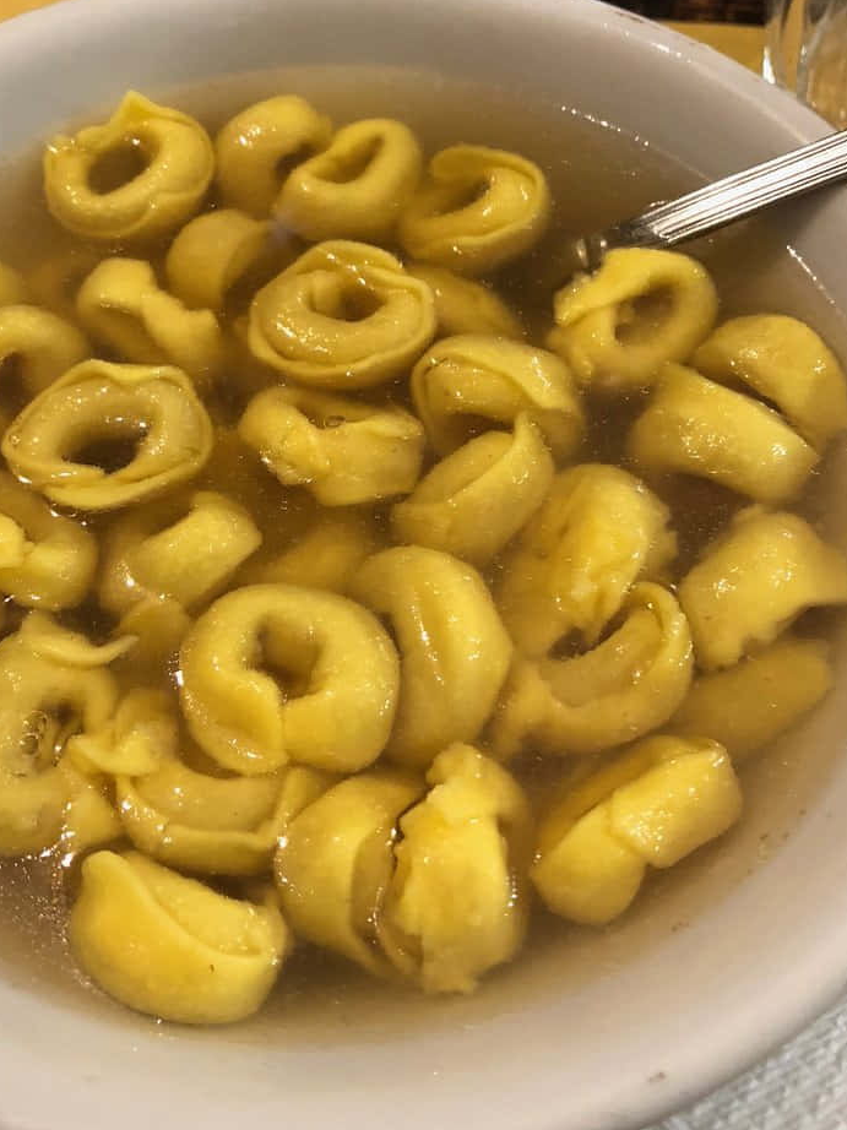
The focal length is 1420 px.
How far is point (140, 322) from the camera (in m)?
0.260
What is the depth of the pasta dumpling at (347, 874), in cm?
19.9
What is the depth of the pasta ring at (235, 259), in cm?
26.9
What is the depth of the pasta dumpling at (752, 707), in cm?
21.5
